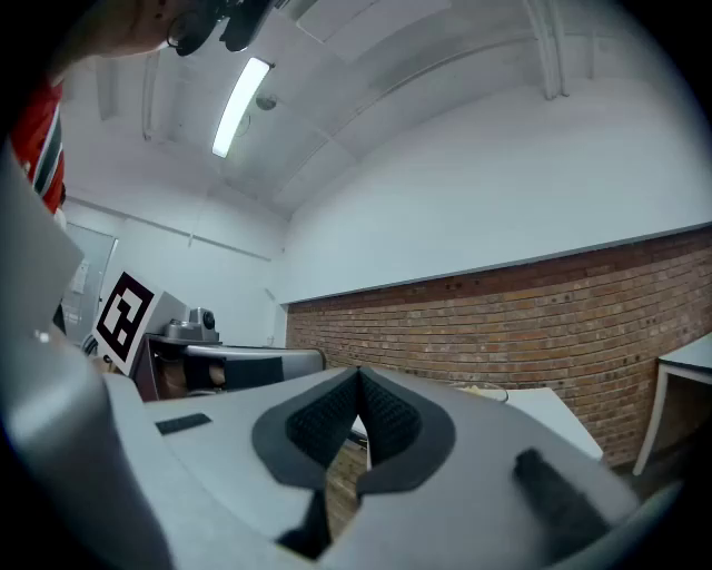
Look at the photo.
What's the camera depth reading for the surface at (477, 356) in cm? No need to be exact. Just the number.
85
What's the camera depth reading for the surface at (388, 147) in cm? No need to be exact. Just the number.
160
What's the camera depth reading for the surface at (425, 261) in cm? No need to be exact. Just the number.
109
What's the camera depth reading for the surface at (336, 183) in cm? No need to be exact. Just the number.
215
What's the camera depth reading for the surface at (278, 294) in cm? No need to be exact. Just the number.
256
